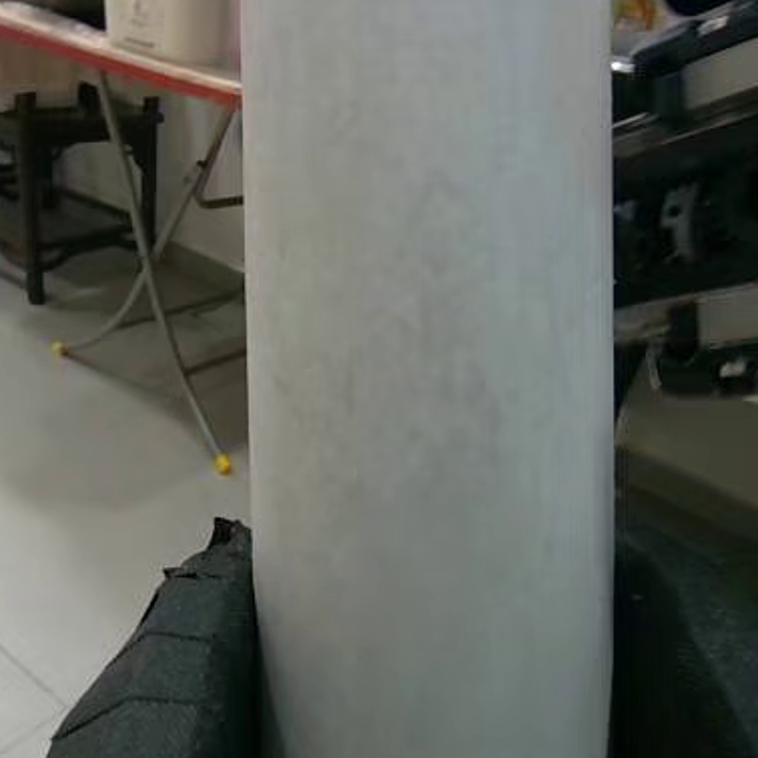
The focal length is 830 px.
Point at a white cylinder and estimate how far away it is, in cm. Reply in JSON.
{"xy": [430, 125], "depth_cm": 6.5}
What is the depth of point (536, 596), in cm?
6.9
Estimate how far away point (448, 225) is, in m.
0.065
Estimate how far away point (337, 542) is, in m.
0.072
